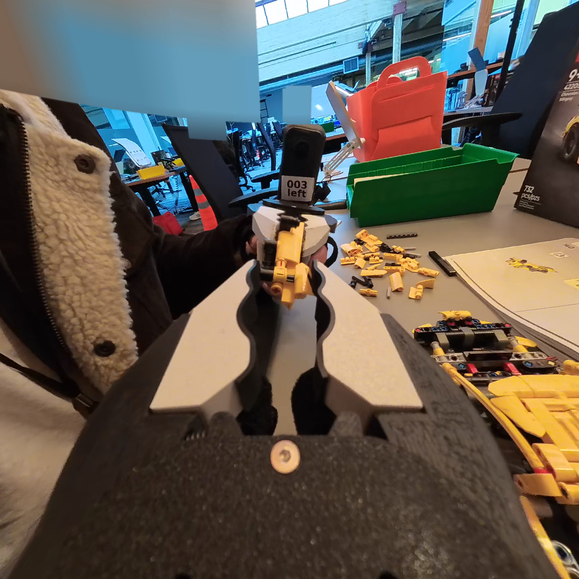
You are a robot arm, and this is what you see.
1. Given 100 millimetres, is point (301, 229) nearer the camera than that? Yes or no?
No.
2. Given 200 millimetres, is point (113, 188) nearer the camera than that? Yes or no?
No.
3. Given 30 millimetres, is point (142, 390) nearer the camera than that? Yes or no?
No.
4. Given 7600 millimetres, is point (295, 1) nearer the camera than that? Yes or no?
Yes.
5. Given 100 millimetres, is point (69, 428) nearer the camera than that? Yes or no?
No.
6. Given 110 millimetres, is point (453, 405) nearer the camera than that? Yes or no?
Yes.
